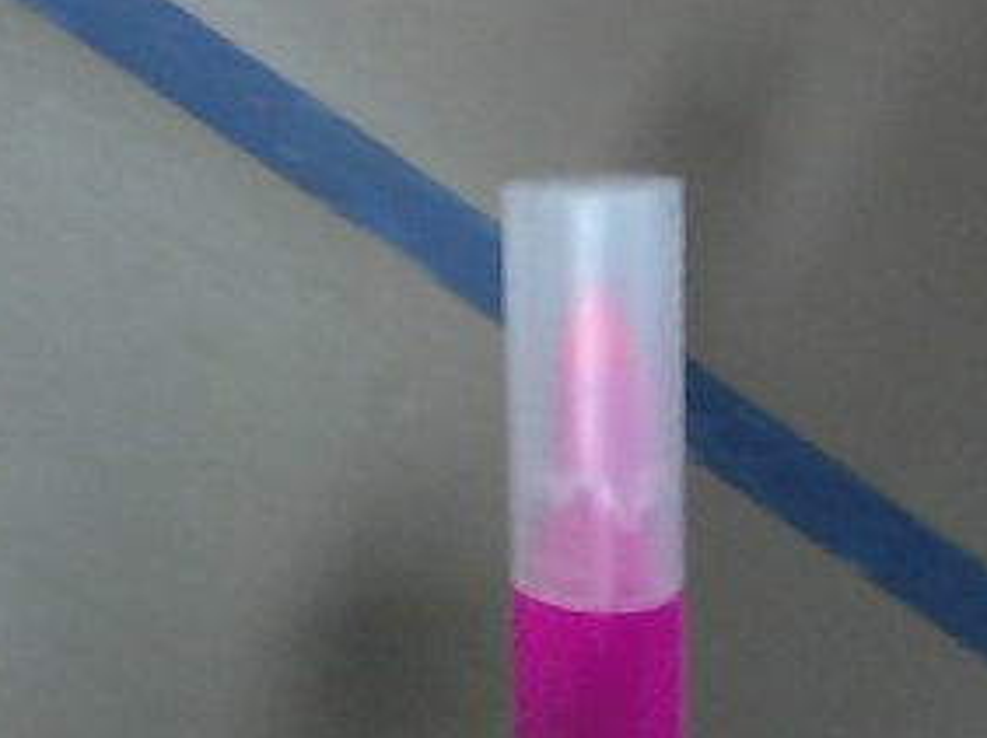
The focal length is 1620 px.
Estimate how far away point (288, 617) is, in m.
0.221
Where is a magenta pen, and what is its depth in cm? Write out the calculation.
Pixel: (593, 246)
Edge pixels: (516, 657), (680, 657)
Size in the image = 680 - 516 = 164 px
True size ≈ 1.5 cm
Distance = focal length × true size / size in the image = 1620 × 1.5 / 164 = 14.8 cm
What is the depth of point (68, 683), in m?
0.221
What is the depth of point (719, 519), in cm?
21.8
